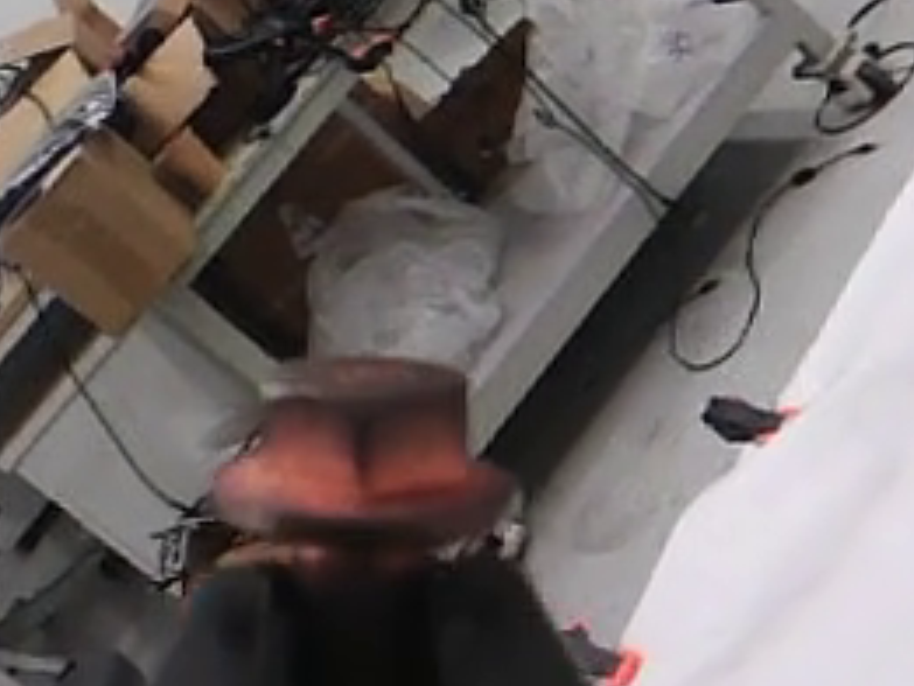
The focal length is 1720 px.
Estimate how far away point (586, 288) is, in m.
2.627
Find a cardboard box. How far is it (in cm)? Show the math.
Pixel: (103, 236)
Endpoints: (46, 183), (162, 286)
Apparent span = sqrt((162 - 46)**2 + (286 - 183)**2) = 155 px
Real span ~ 21.6 cm
Distance from the camera = focal length * real span / apparent span = 1720 * 21.6 / 155 = 239.7 cm
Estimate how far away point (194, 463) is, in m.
3.092
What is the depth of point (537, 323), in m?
2.611
